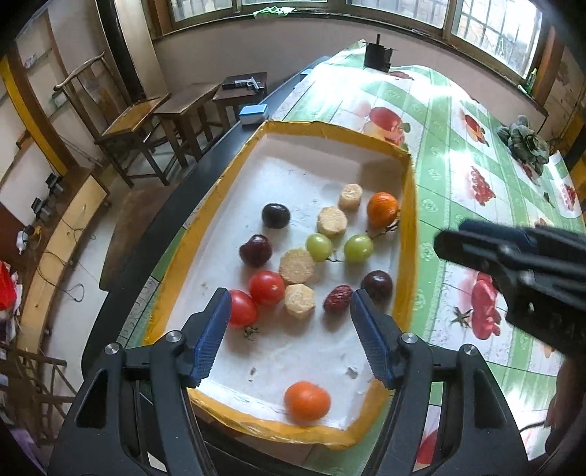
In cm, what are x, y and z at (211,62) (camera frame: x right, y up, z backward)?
(-53.1, 119.1, -110.6)

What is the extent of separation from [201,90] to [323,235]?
128.4 cm

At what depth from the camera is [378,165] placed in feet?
0.838

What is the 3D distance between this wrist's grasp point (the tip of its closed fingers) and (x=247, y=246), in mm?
78

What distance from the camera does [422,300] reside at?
0.639 feet

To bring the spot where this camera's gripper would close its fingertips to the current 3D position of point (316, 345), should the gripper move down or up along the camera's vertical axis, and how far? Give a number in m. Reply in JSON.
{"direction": "down", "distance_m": 0.056}

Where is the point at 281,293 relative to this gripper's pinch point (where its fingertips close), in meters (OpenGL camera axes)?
(-0.007, -0.010, -0.050)

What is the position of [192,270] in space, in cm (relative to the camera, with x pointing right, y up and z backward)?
(-9.5, -3.0, -20.3)

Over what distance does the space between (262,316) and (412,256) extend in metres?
0.140

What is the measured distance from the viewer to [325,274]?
0.679 feet

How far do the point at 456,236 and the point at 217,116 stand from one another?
1.682 m

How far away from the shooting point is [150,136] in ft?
3.386

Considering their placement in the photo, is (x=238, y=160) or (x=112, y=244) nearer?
(x=238, y=160)

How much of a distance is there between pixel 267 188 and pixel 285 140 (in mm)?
76

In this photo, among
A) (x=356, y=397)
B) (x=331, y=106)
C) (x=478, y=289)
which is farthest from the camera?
(x=331, y=106)

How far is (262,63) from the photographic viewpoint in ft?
3.541

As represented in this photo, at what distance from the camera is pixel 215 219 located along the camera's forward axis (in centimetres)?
22.2

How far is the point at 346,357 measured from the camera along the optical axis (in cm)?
17.2

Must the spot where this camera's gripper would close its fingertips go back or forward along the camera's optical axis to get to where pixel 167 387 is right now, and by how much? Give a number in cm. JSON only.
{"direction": "back", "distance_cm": 8.0}

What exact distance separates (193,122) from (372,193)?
5.038ft

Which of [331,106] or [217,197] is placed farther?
[331,106]

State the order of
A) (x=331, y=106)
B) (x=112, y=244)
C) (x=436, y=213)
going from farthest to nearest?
(x=112, y=244) > (x=331, y=106) > (x=436, y=213)

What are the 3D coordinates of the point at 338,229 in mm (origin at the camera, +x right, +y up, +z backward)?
(47, 9, -213)

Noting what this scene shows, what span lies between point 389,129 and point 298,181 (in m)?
0.175

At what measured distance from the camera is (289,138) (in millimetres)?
267

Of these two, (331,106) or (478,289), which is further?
(331,106)

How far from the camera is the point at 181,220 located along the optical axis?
24.3 centimetres
